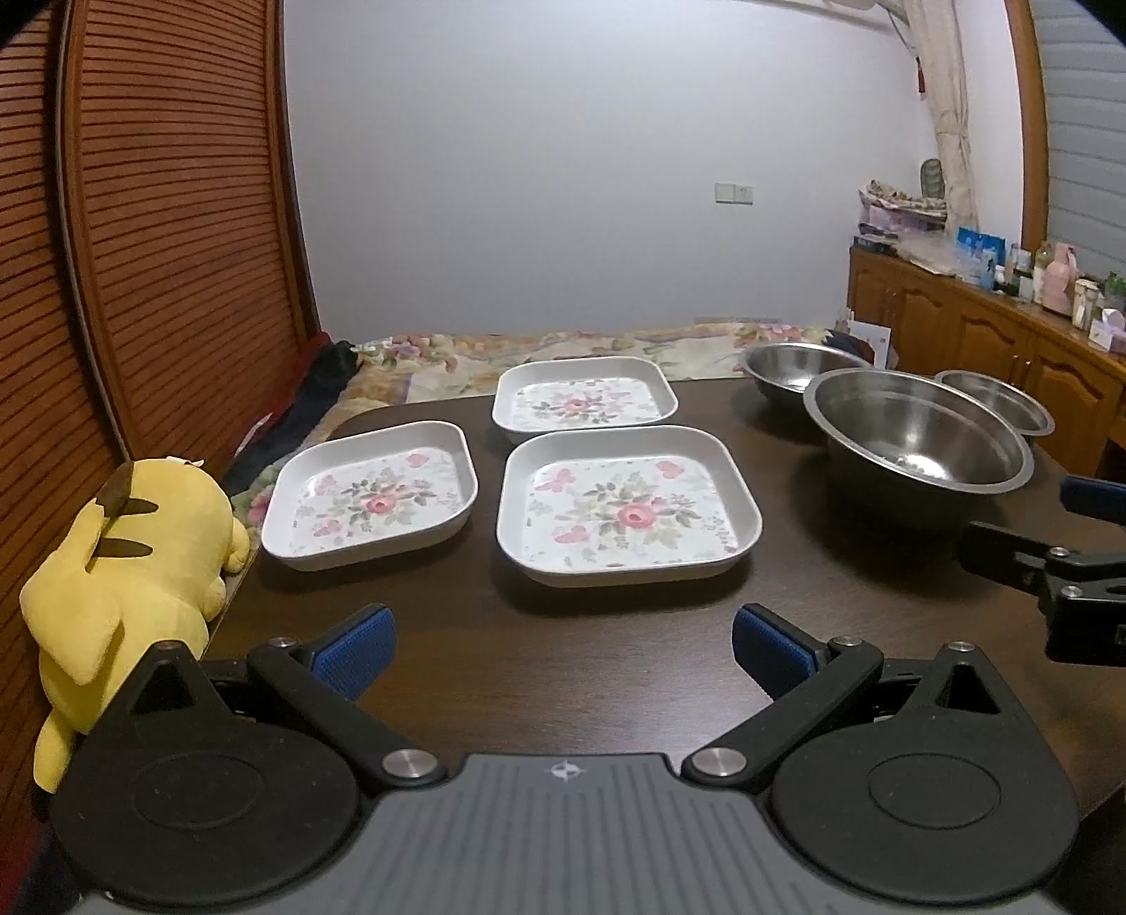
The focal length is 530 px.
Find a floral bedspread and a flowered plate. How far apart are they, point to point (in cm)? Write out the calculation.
Floral bedspread: pixel (400, 369), depth ≈ 129.1 cm
Flowered plate: pixel (607, 506), depth ≈ 32.8 cm
Offset in the image plane ≈ 56.0 cm
Depth offset = 129.1 - 32.8 = 96.3 cm
Distance = √(offset in the image plane² + depth offset²) = √(56.0² + 96.3²) = 111.4 cm
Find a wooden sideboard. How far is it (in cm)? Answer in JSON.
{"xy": [944, 322], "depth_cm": 144.6}
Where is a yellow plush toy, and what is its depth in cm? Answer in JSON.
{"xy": [131, 579], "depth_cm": 46.8}
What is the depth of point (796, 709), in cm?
7.0
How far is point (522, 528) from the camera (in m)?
0.314
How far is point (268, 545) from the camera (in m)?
0.291
